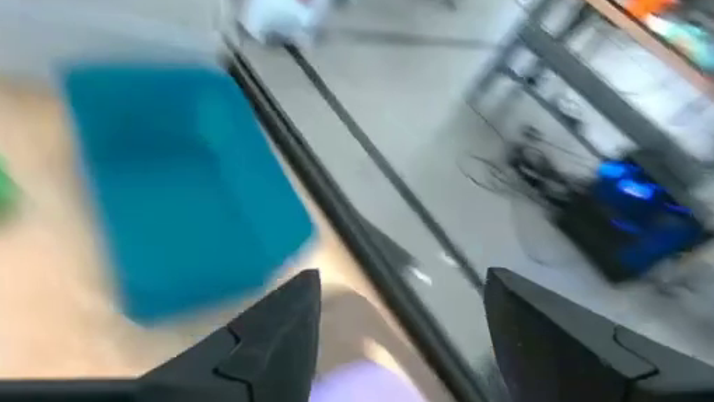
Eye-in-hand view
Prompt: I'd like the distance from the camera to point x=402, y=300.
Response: 37.0 cm

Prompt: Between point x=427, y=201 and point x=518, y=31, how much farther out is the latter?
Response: 52.6 cm

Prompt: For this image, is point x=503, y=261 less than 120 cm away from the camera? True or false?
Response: False

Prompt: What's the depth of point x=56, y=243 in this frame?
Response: 29.7 cm

